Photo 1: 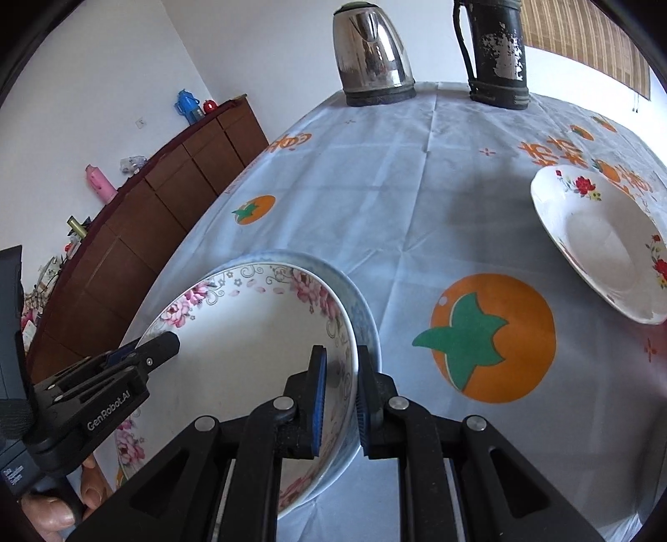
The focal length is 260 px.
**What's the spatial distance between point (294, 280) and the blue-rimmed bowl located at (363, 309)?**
4.6 centimeters

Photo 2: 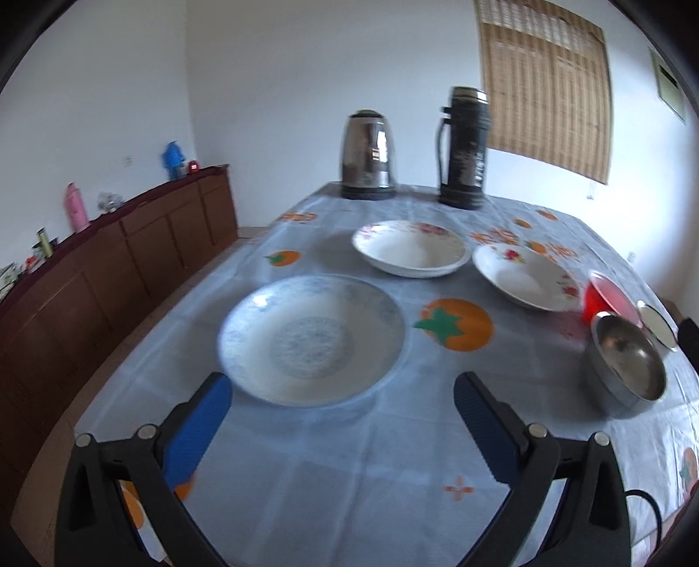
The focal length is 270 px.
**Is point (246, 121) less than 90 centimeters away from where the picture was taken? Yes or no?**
no

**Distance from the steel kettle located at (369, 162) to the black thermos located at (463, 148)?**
24.7 centimeters

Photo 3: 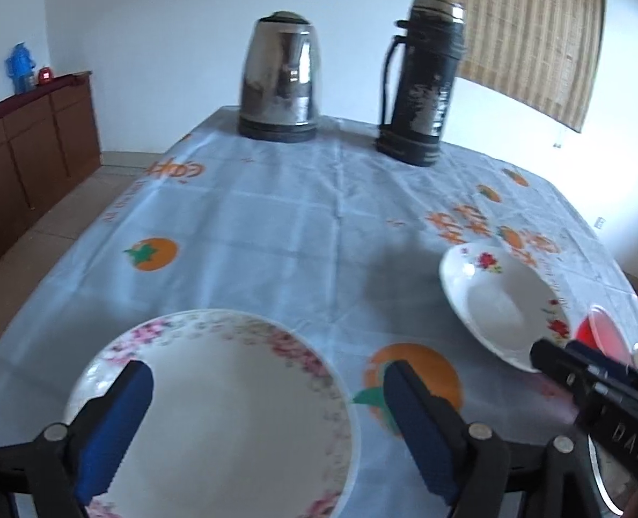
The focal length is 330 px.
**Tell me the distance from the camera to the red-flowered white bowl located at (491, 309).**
32.7 centimeters

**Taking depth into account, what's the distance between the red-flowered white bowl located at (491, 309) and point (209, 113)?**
199.8 centimeters

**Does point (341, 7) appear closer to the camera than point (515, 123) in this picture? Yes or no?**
yes

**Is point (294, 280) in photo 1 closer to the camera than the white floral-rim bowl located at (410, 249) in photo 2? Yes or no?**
yes

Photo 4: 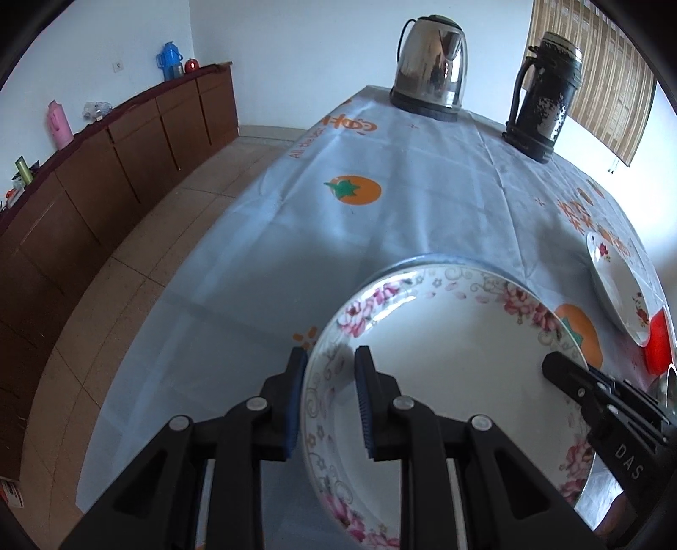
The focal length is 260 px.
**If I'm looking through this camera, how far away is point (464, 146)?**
34.7 centimeters

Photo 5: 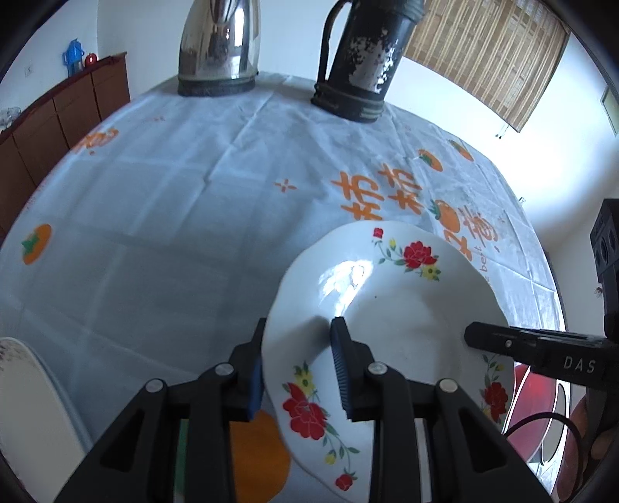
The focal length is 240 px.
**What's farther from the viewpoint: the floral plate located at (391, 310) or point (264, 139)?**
point (264, 139)

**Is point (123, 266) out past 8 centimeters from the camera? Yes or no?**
yes

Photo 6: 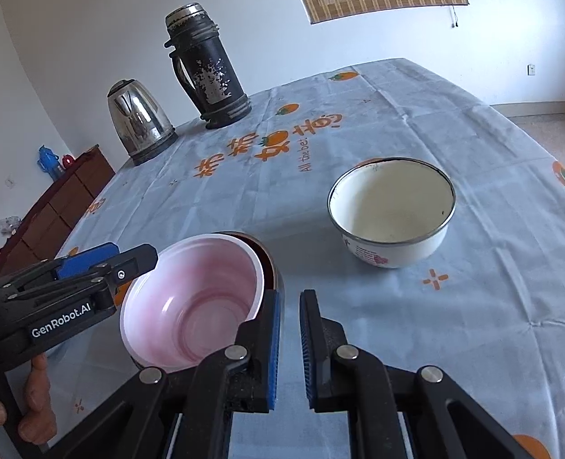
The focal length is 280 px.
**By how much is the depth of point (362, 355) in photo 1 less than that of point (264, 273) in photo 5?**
6.7 centimeters

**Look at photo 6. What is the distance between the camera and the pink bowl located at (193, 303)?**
22.8 centimeters

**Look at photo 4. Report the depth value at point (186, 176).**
167.0 centimeters

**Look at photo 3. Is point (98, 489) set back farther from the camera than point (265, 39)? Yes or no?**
no

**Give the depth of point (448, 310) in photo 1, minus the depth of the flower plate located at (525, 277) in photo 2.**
-20.1 centimeters

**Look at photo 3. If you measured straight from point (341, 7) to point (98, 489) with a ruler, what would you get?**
194.6 centimeters

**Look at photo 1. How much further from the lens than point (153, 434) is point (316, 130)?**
27.1 centimeters

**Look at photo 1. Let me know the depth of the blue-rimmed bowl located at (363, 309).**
13.1 centimeters

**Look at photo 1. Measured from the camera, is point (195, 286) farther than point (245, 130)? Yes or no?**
no

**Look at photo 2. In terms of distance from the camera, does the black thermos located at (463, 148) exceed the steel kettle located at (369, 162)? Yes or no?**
no

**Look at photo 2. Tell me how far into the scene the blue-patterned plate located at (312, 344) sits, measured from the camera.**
26.0 centimeters

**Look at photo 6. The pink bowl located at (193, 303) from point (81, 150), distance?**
292.6 centimeters

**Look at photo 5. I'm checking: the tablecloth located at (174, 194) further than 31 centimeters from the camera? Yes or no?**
no

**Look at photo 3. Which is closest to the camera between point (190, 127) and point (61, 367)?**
point (61, 367)

